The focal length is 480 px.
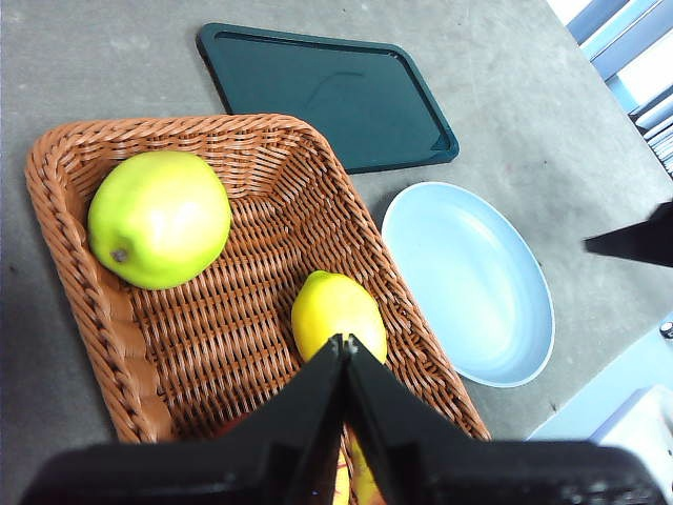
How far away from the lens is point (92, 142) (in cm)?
26.6

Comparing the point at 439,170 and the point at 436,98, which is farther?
the point at 436,98

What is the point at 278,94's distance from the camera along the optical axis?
44.5cm

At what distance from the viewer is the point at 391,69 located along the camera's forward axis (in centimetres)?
56.3

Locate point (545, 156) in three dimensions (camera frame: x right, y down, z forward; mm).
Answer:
(279, -135, 667)

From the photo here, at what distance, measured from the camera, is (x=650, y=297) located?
636 mm

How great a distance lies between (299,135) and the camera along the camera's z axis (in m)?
0.355

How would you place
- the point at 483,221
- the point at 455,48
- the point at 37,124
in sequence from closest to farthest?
the point at 37,124, the point at 483,221, the point at 455,48

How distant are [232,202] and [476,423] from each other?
0.230m

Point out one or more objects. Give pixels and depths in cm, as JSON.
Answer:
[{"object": "lemon", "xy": [334, 310], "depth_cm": 29.4}]

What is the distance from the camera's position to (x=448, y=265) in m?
0.463

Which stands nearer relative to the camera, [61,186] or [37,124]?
[61,186]

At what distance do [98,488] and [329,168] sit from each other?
12.39 inches

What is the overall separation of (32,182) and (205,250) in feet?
0.294

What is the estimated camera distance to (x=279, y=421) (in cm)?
8.4

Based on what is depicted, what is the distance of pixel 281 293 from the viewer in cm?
34.3

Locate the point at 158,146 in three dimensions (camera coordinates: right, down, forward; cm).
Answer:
(-11.5, -6.6, 29.5)

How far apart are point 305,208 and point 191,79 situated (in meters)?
0.155
